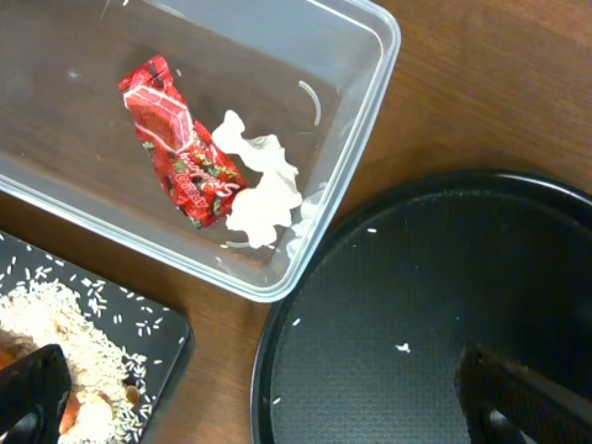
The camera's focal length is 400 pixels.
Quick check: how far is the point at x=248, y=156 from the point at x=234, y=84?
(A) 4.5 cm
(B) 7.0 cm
(B)
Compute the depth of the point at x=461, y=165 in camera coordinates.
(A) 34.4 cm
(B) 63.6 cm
(A)
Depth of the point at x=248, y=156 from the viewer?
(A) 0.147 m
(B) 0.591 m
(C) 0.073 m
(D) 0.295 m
(D)
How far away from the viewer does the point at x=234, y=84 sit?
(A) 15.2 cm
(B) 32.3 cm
(B)
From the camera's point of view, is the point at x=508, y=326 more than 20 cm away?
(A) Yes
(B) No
(A)
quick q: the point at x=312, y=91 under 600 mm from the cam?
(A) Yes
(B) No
(A)
